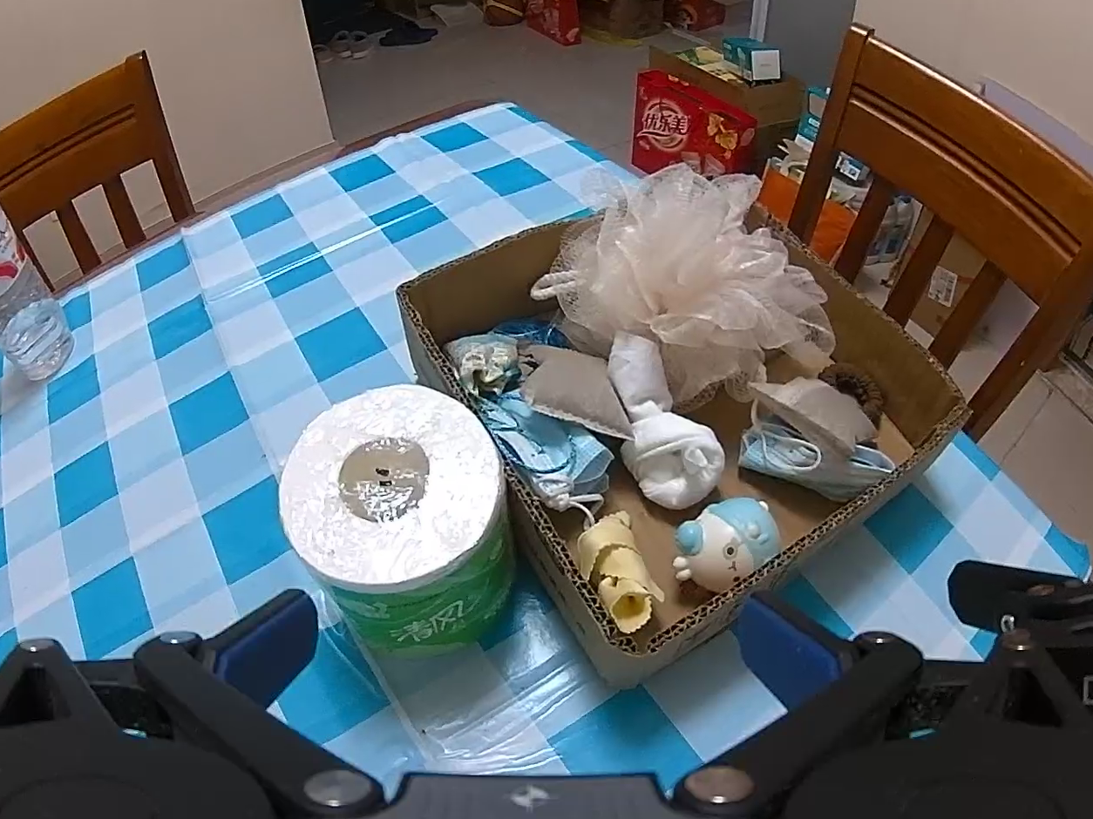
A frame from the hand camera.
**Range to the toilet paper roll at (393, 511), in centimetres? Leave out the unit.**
25.9

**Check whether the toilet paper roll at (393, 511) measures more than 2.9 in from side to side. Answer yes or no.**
Yes

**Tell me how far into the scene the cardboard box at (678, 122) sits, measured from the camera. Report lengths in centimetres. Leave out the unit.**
169.3

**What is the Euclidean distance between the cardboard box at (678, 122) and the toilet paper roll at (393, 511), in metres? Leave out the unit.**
1.794

